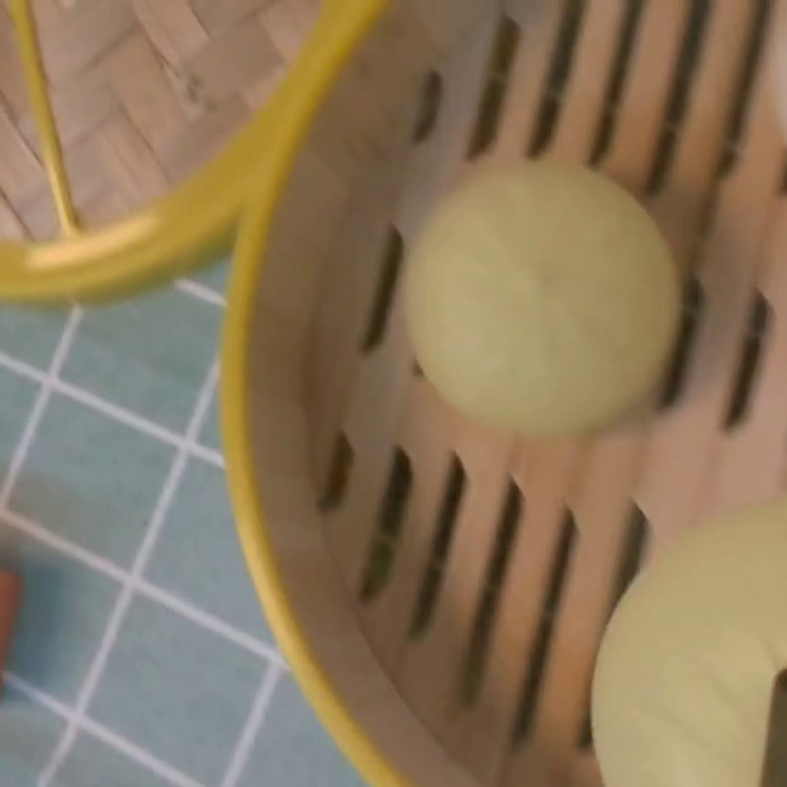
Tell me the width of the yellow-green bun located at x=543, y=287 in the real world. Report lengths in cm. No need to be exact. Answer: around 5 cm
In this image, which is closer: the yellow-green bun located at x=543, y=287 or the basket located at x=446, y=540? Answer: the yellow-green bun
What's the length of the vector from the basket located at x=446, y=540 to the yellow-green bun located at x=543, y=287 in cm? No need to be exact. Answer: around 7 cm
